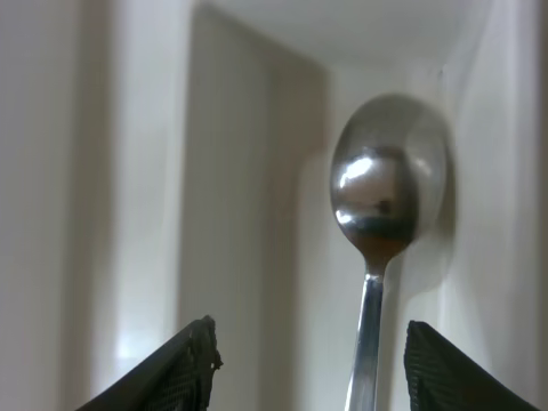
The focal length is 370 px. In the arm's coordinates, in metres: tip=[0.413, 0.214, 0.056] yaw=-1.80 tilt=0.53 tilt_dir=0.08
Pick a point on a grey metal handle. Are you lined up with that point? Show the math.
Grey metal handle: pixel (361, 392)
Spot straight below the gripper: (332, 297)
Offset right in the image ≈ 0.012 m
Offset up in the image ≈ -0.037 m
Image right, in the arm's axes = (cos(yaw), sin(yaw)) = (cos(-1.80), sin(-1.80)) = (-0.227, -0.974)
Image up, in the arm's axes = (-sin(yaw), cos(yaw)) = (0.974, -0.227)
Move = offset right × image right + offset up × image up = 0.012 × (-0.227, -0.974) + (-0.037) × (0.974, -0.227) = (-0.039, -0.003) m
New position = tip + move = (0.413, 0.214) + (-0.039, -0.003) = (0.374, 0.211) m
Length of the move = √((-0.039)² + (-0.003)²) = 0.039 m
Lined up (within 0.02 m)? 0.039 ≥ 0.02, so no
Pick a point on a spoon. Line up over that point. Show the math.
Spoon: pixel (389, 159)
Spot straight below the gripper: (332, 297)
Offset right in the image ≈ 0.024 m
Offset up in the image ≈ 0.056 m
Image right, in the arm's axes = (cos(yaw), sin(yaw)) = (cos(-1.80), sin(-1.80)) = (-0.227, -0.974)
Image up, in the arm's axes = (-sin(yaw), cos(yaw)) = (0.974, -0.227)
Move = offset right × image right + offset up × image up = 0.024 × (-0.227, -0.974) + 0.056 × (0.974, -0.227) = (0.049, -0.036) m
New position = tip + move = (0.413, 0.214) + (0.049, -0.036) = (0.462, 0.178) m
Length of the move = √(0.049² + (-0.036)²) = 0.061 m
Lined up to begin with (within 0.02 m)? 0.061 ≥ 0.02, so no
